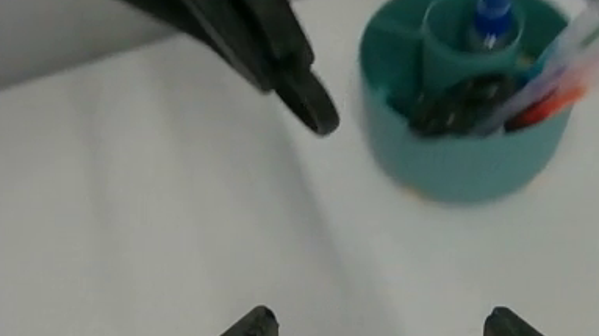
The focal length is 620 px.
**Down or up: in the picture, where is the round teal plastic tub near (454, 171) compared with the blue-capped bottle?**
Down.

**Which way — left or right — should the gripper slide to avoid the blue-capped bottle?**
Left.

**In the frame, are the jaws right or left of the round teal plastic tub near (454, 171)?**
Left.

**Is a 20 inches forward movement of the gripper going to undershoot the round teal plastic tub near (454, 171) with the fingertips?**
Nope.

